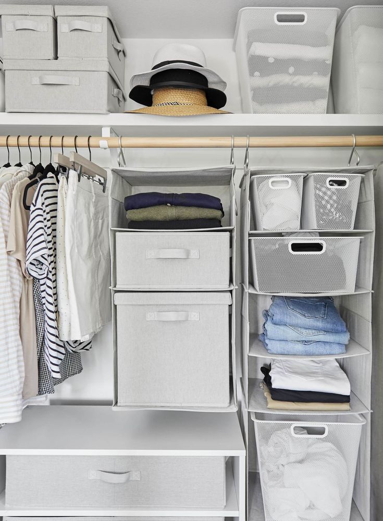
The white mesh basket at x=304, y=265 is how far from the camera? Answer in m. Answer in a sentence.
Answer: By my estimate, the white mesh basket at x=304, y=265 is 1.43m from the camera.
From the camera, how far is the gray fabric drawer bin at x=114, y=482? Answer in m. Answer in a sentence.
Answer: The gray fabric drawer bin at x=114, y=482 appears at a camera distance of 1.46m.
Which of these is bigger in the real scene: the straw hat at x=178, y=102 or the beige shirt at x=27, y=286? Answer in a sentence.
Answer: By real-world size, the winner out of the straw hat at x=178, y=102 and the beige shirt at x=27, y=286 is the beige shirt.
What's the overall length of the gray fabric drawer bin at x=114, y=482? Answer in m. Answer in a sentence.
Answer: The span of the gray fabric drawer bin at x=114, y=482 along its longest direction is 0.65m.
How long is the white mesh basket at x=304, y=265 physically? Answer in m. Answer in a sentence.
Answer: At its longest, the white mesh basket at x=304, y=265 measures roughly 0.31m.
